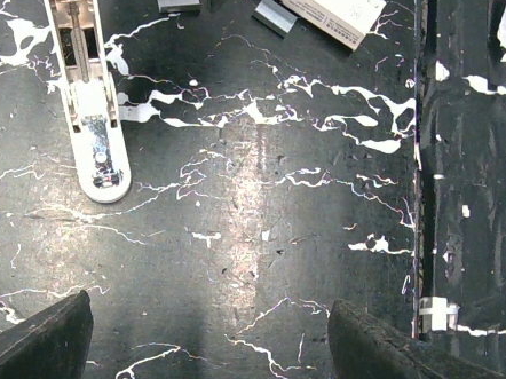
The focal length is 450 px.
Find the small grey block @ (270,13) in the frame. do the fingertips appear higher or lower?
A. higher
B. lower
B
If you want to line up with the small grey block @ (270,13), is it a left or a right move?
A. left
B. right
B
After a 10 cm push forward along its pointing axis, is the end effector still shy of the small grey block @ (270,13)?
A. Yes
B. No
A
